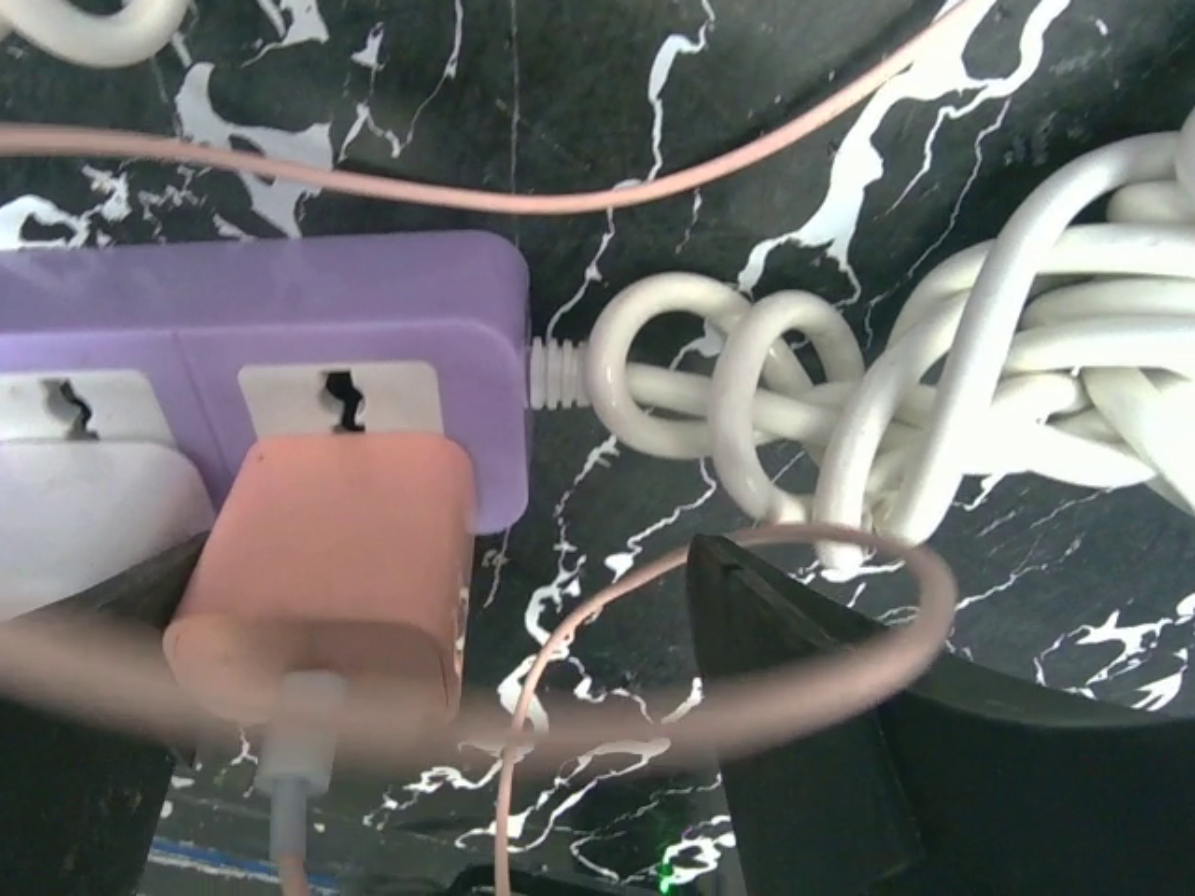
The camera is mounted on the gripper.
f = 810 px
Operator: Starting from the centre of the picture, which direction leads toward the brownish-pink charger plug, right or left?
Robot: left
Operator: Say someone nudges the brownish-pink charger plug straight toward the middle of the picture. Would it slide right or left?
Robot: right
